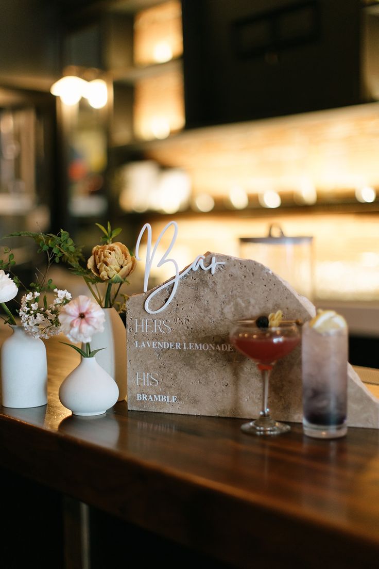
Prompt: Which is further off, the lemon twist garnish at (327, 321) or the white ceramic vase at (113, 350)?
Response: As for the lemon twist garnish at (327, 321) and the white ceramic vase at (113, 350), the farther away is the white ceramic vase.

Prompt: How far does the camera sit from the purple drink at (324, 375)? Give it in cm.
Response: The range from the camera to the purple drink at (324, 375) is 119.4cm.

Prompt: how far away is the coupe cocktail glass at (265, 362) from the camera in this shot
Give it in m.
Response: The distance from the camera to the coupe cocktail glass at (265, 362) is 1.236m.

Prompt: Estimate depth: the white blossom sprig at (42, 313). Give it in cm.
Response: The white blossom sprig at (42, 313) sits 136.6cm from the camera.

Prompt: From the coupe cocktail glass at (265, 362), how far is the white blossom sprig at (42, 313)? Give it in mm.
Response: The distance separating the coupe cocktail glass at (265, 362) and the white blossom sprig at (42, 313) is roughly 333mm.

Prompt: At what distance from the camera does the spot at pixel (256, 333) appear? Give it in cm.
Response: The distance between the lens and the spot at pixel (256, 333) is 121.5cm.

